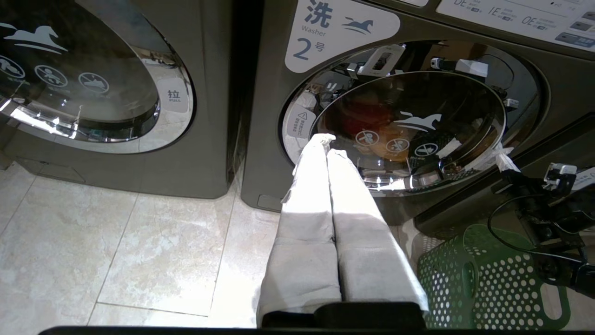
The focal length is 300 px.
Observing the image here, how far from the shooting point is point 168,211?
1.147 metres

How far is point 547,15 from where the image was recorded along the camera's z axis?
1.309ft

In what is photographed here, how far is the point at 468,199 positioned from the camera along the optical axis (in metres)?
0.988

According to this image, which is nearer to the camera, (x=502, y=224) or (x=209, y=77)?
(x=209, y=77)

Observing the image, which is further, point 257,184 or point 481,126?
point 257,184

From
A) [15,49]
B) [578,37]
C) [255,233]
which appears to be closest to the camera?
[578,37]

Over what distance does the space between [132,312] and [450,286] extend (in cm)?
102.3

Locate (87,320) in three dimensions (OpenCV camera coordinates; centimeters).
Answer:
(-64.2, 46.6, 92.1)

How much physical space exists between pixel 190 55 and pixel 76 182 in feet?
2.878

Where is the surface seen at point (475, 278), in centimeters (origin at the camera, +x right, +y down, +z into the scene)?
(70.4, 42.4, 115.8)

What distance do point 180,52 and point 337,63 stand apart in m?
0.286

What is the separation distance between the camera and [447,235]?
4.053 ft

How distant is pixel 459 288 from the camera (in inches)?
34.86

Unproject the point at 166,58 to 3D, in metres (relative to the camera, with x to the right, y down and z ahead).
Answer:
(-0.241, -0.208, 0.562)

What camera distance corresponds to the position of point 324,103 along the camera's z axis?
61.8cm

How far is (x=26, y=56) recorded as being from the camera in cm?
57.7

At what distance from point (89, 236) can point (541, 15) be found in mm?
1324

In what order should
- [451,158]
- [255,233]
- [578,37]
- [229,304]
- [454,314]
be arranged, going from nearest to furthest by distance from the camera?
[578,37]
[451,158]
[454,314]
[229,304]
[255,233]

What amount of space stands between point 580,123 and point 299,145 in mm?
625

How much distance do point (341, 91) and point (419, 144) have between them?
26.5 cm

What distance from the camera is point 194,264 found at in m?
1.069

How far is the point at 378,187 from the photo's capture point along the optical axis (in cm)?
91.9

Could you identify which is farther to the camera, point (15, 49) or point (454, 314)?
point (454, 314)
